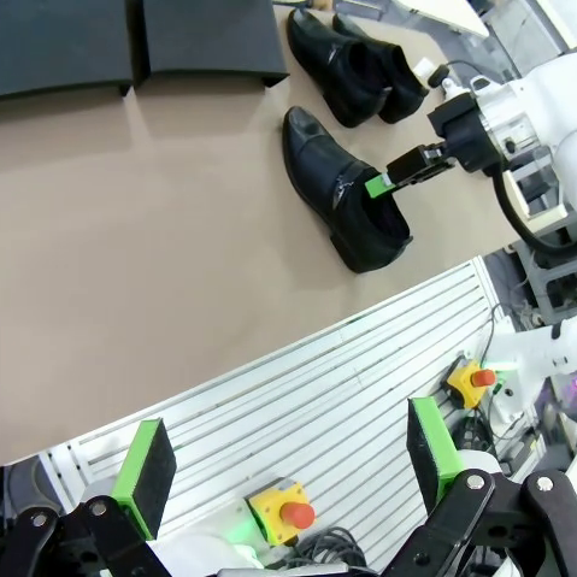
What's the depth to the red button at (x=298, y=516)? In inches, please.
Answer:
21.5 inches
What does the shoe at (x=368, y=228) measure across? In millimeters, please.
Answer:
103 millimeters
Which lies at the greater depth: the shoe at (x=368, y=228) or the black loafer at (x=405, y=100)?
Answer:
the black loafer
